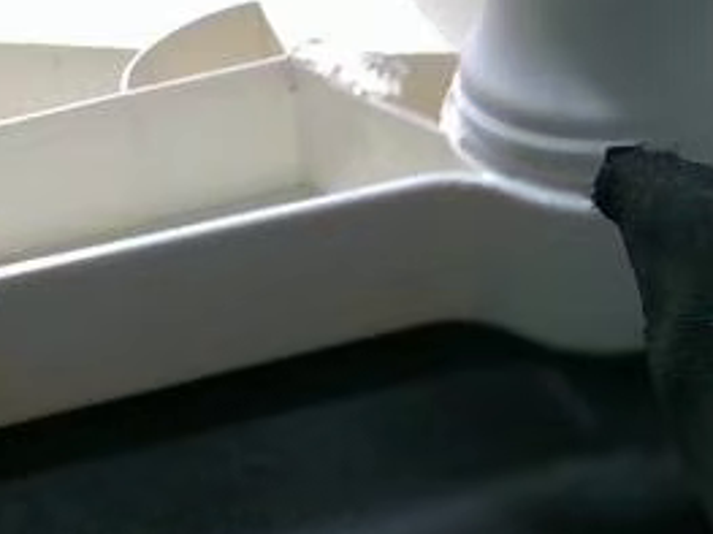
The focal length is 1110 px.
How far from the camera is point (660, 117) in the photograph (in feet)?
0.52

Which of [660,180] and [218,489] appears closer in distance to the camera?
[660,180]

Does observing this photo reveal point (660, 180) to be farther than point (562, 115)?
No

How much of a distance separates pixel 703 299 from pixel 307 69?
0.11m

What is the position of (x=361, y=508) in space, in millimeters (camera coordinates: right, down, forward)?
(0, 35, 169)

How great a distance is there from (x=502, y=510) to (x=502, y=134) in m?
0.05

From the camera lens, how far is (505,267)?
0.573 ft

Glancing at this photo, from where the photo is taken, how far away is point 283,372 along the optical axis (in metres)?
0.19

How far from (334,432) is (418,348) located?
1.9 centimetres

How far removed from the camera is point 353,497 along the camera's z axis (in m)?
0.17

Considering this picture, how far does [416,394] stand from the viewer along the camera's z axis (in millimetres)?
183

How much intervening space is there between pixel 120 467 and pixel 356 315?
0.04 metres

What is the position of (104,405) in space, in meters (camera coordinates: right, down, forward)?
(-0.042, 0.023, 0.184)

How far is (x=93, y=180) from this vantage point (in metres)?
0.19

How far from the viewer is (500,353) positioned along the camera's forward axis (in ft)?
0.60

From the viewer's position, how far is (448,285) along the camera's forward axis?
18.0 centimetres
